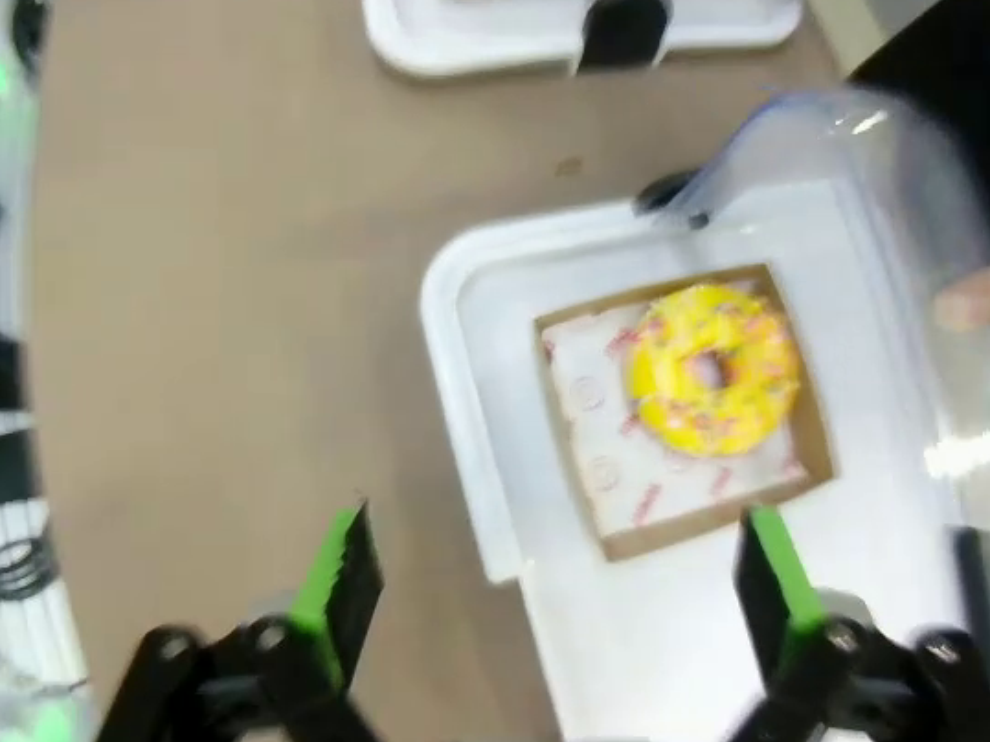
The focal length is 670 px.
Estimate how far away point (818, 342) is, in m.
0.39
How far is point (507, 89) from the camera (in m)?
0.40
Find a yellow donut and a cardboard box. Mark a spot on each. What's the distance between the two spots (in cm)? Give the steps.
Yellow donut: pixel (715, 362), depth ≈ 35.2 cm
Cardboard box: pixel (625, 471), depth ≈ 35.6 cm
Offset across the image ≈ 7.6 cm
Depth offset = 35.6 − 35.2 = 0.4 cm
Total distance = √(offset across the image² + depth offset²) = √(7.6² + 0.4²) = 7.6 cm
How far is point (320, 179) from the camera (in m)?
0.37
